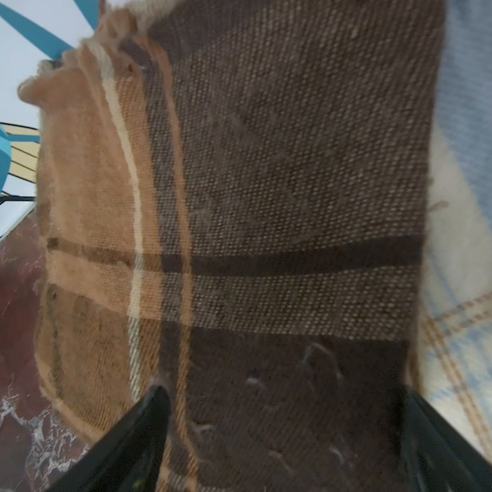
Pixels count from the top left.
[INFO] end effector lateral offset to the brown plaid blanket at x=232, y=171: left: 2.0 cm
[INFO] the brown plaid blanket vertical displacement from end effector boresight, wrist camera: up: 6.2 cm
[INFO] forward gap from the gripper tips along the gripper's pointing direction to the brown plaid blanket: 5.0 cm
